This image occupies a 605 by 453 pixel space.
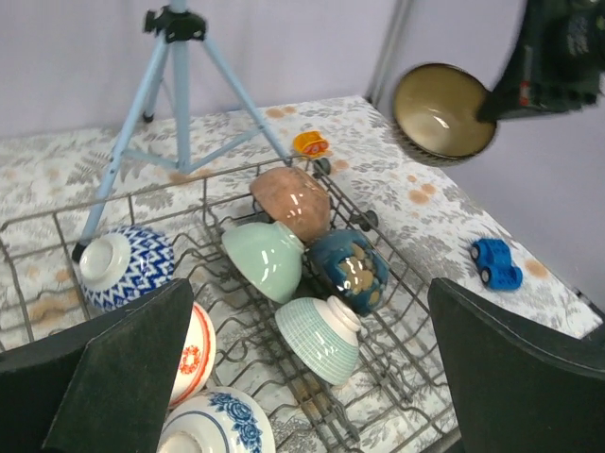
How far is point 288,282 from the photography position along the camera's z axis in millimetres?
489

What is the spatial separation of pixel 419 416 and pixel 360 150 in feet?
1.75

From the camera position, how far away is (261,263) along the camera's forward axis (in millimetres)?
473

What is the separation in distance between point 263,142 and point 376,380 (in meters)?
0.50

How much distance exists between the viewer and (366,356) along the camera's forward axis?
1.695 ft

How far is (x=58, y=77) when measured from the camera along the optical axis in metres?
0.67

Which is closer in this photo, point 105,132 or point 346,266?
point 346,266

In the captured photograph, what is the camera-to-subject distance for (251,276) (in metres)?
0.47

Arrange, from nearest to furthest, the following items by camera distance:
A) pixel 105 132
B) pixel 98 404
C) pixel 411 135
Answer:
pixel 98 404 < pixel 411 135 < pixel 105 132

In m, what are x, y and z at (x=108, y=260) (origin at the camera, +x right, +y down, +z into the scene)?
(-0.208, 0.036, 0.443)

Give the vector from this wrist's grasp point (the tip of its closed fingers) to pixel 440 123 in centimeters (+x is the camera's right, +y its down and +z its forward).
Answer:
(13.8, -12.7, 26.3)

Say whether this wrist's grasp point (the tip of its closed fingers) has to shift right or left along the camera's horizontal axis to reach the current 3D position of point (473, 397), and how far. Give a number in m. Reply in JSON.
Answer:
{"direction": "right", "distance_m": 0.042}

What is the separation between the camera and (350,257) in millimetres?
476

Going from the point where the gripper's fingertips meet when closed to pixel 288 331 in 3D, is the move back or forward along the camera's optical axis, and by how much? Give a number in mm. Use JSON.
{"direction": "forward", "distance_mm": 274}

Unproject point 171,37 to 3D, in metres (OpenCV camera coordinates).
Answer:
(-0.154, -0.224, 0.485)

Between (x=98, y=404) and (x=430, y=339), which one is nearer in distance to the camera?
(x=98, y=404)

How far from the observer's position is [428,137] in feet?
1.33

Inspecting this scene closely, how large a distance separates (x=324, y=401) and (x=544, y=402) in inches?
16.81

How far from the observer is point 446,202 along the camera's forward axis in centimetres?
76.9

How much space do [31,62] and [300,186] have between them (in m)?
0.46

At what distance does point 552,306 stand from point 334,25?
0.68 meters

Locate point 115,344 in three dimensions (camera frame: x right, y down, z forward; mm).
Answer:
(-42, 27, 93)

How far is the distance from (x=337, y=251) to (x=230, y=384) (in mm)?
192

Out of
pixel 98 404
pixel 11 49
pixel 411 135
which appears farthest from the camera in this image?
pixel 11 49

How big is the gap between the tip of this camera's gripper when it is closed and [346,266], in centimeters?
32.8

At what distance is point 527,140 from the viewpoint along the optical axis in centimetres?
74.1

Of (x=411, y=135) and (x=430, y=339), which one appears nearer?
(x=411, y=135)
